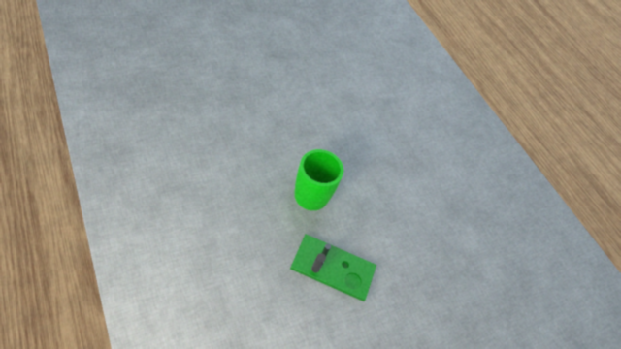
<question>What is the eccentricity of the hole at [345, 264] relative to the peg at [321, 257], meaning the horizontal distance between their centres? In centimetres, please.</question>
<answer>4</answer>
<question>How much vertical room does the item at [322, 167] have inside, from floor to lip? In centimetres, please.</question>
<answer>8</answer>
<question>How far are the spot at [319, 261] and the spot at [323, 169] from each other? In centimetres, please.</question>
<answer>15</answer>
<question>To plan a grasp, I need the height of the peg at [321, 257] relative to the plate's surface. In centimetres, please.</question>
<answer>4</answer>
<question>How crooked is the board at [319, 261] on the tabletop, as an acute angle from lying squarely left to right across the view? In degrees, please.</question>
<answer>21</answer>
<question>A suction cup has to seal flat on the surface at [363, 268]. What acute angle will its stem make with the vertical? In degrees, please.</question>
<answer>0</answer>
